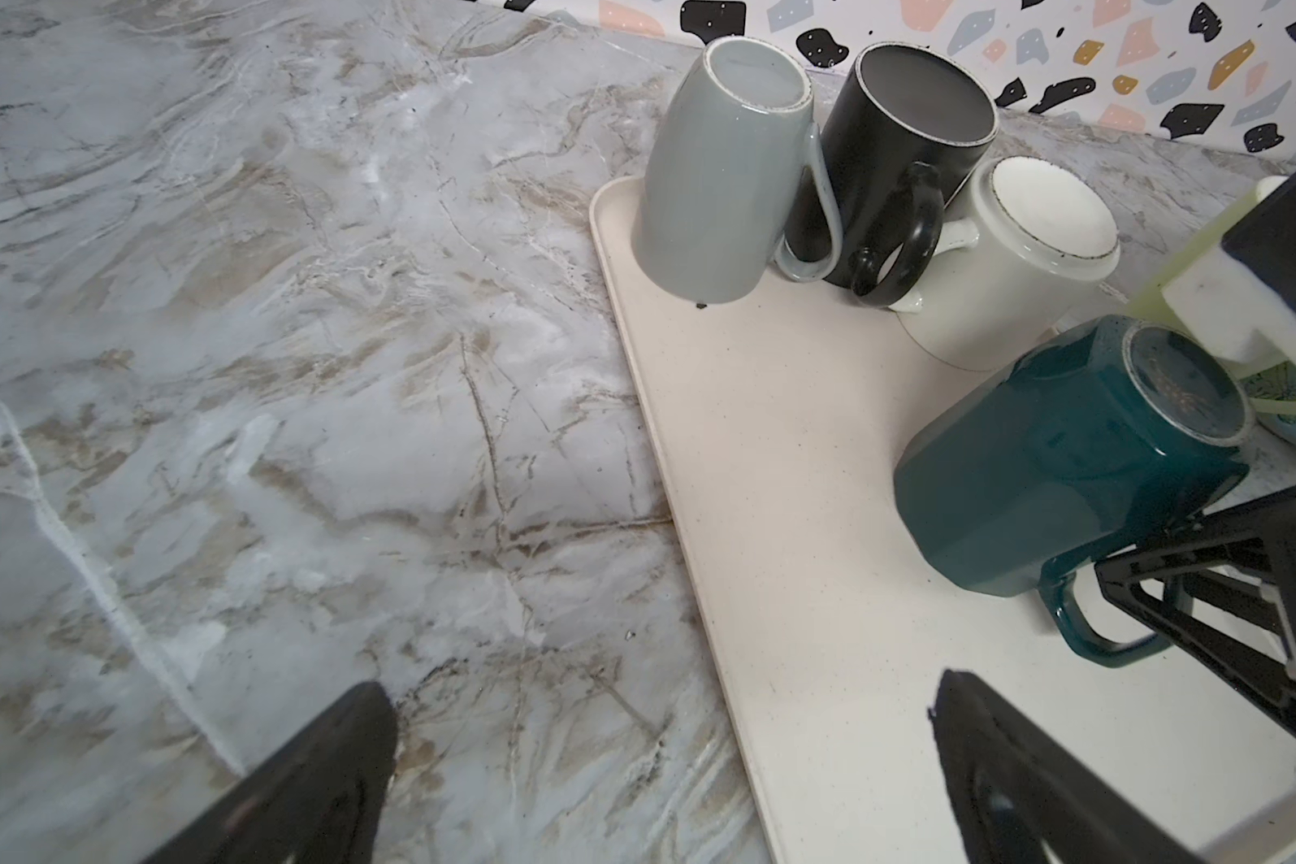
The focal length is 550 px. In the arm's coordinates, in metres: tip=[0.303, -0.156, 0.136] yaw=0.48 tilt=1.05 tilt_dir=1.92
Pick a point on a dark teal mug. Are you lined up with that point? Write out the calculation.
Dark teal mug: at (1071, 447)
Where the gripper would land if lowered straight down: (596, 737)
Offset right in the image ≈ 0.144 m
Offset up in the image ≈ 0.075 m
Image right, in the arm's axes = (cos(yaw), sin(yaw)) = (cos(0.48), sin(0.48)) = (0.887, 0.462)
Image up, in the arm's axes = (-sin(yaw), cos(yaw)) = (-0.462, 0.887)
Move = offset right × image right + offset up × image up = 0.144 × (0.887, 0.462) + 0.075 × (-0.462, 0.887) = (0.093, 0.133) m
Goal = tip + move = (0.303, -0.156) + (0.093, 0.133) = (0.396, -0.023) m
Length of the move = √(0.093² + 0.133²) = 0.162 m
Lined up (within 0.02 m)? 0.162 ≥ 0.02, so no
